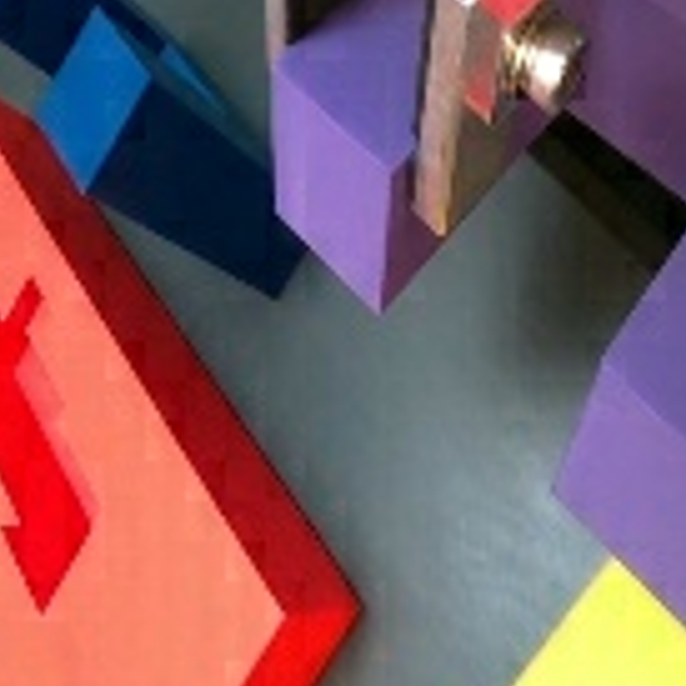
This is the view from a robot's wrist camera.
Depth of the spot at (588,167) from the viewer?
23 cm
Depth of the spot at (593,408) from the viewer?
14 cm
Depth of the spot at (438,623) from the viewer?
25 cm
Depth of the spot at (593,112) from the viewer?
20 cm
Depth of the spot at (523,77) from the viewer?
13 cm
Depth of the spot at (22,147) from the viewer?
32 cm
